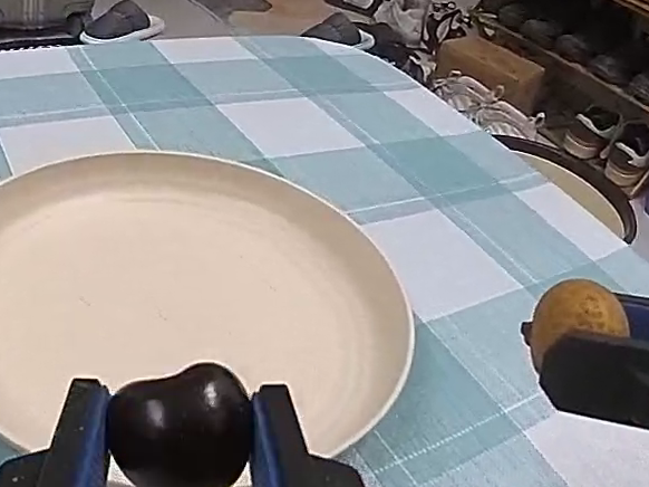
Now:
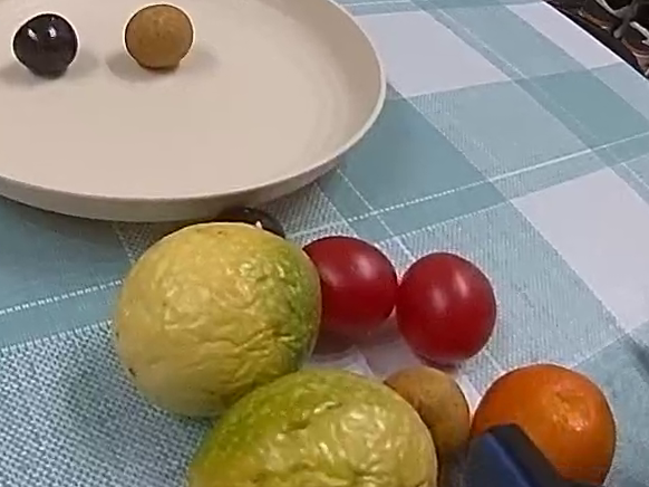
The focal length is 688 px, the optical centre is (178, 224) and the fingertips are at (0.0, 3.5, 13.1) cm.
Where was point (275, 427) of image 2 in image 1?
out of view
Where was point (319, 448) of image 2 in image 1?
out of view
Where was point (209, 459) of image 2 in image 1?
out of view
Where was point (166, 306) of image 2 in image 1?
out of view
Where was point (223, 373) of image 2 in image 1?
out of view
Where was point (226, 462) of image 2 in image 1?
out of view
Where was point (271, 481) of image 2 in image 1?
out of view
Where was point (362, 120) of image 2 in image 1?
[393, 379]
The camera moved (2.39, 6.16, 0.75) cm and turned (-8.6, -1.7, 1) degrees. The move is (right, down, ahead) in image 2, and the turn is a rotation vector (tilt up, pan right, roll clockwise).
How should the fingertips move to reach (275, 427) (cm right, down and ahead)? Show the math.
Match in image 1: out of view, so can't triangulate
Depth by eye ≈ 14.2 cm
Right of the camera ≈ 2.1 cm
Down from the camera ≈ 4.4 cm
From the fingertips = (right, down, depth) − fingertips = (2.1, 4.4, 14.2) − (0.0, 3.5, 13.1) = (2.1, 0.9, 1.1) cm
Between the fingers? maybe
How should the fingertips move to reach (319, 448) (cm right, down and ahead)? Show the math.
Match in image 1: out of view, so can't triangulate
Depth by eye ≈ 13.6 cm
Right of the camera ≈ 2.9 cm
Down from the camera ≈ 4.7 cm
From the fingertips = (right, down, depth) − fingertips = (2.9, 4.7, 13.6) − (0.0, 3.5, 13.1) = (2.9, 1.2, 0.5) cm
Between the fingers? maybe
